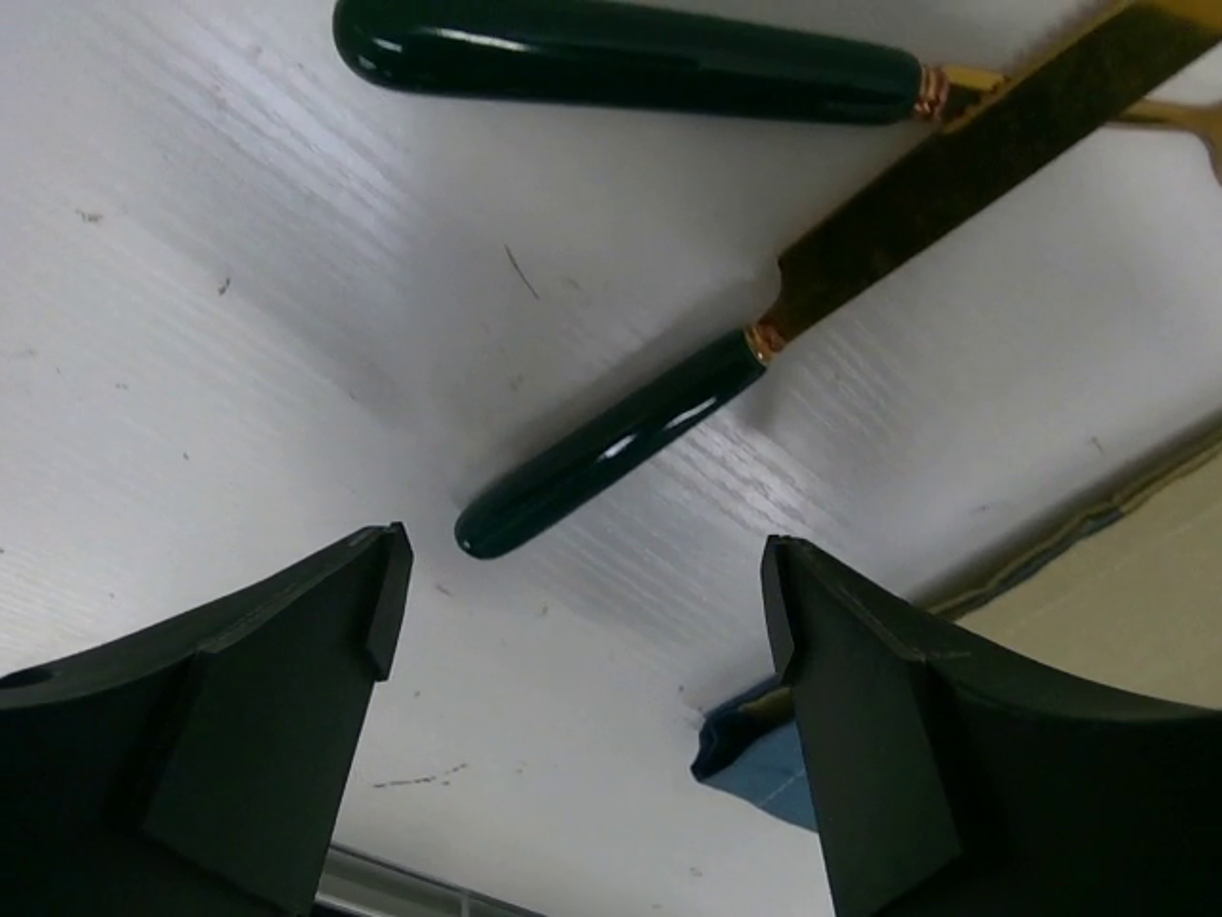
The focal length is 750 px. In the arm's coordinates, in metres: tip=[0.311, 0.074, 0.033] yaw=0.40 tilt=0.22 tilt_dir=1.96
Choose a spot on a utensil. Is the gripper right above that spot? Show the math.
Utensil: at (1135, 46)
Spot straight below the gripper: (583, 501)
Gap right in the image ≈ 0.081 m
Gap up in the image ≈ 0.086 m
Image right, in the arm's axes = (cos(yaw), sin(yaw)) = (cos(0.40), sin(0.40)) = (0.921, 0.389)
Image up, in the arm's axes = (-sin(yaw), cos(yaw)) = (-0.389, 0.921)
Move = gap right · image right + gap up · image up = 0.081 · (0.921, 0.389) + 0.086 · (-0.389, 0.921) = (0.041, 0.111) m
New position = tip + move = (0.311, 0.074) + (0.041, 0.111) = (0.352, 0.185) m
Length of the move = √(0.041² + 0.111²) = 0.118 m
Lined up (within 0.02 m)? 0.118 ≥ 0.02, so no
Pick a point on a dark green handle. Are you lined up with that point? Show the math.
Dark green handle: at (587, 52)
Spot straight below the gripper: (583, 501)
Gap right in the image ≈ 0.003 m
Gap up in the image ≈ 0.086 m
Image right, in the arm's axes = (cos(yaw), sin(yaw)) = (cos(0.40), sin(0.40)) = (0.921, 0.389)
Image up, in the arm's axes = (-sin(yaw), cos(yaw)) = (-0.389, 0.921)
Move = gap right · image right + gap up · image up = 0.003 · (0.921, 0.389) + 0.086 · (-0.389, 0.921) = (-0.031, 0.080) m
New position = tip + move = (0.311, 0.074) + (-0.031, 0.080) = (0.280, 0.154) m
Length of the move = √((-0.031)² + 0.080²) = 0.086 m
Lined up (within 0.02 m)? 0.086 ≥ 0.02, so no
